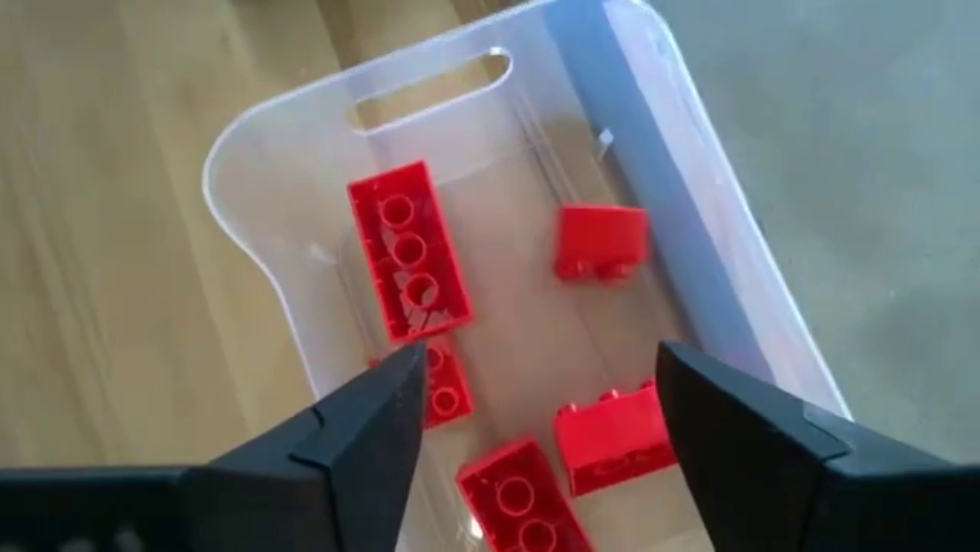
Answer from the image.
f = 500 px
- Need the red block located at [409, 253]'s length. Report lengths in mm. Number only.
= 63
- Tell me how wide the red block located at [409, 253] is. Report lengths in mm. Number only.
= 31
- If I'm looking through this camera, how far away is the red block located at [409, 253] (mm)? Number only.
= 187
